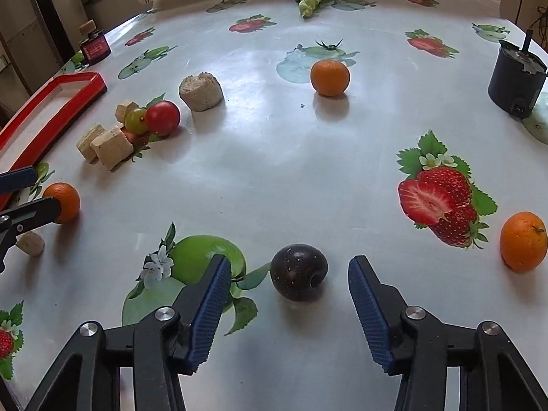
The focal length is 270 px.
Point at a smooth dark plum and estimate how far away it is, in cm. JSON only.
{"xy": [299, 272], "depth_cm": 11.9}
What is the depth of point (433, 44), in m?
0.29
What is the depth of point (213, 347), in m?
0.12
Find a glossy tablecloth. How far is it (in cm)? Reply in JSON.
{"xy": [281, 160], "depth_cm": 18.9}
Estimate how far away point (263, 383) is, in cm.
10.8
